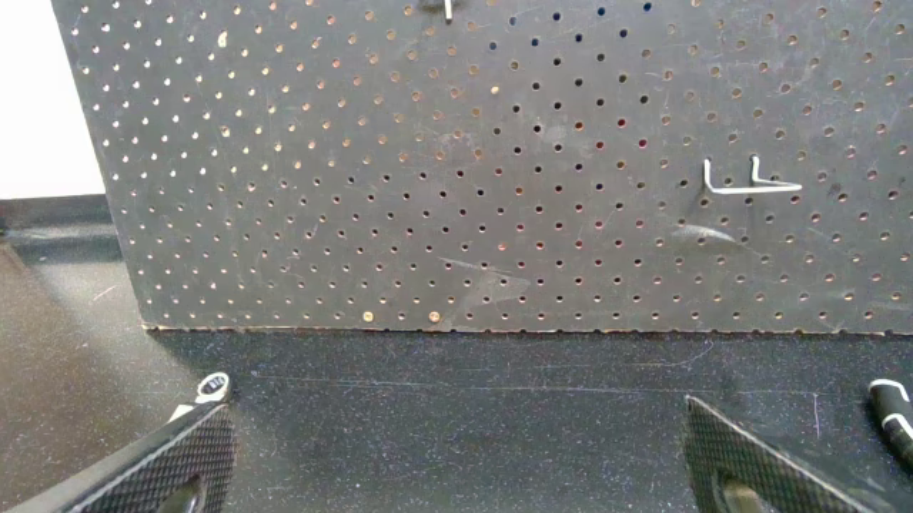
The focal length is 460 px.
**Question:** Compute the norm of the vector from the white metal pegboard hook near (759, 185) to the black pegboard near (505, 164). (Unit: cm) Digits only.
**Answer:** 15.5

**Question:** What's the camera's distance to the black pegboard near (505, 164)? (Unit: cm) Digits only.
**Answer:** 30.3

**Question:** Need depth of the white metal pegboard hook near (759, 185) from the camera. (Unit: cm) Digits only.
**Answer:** 28.0

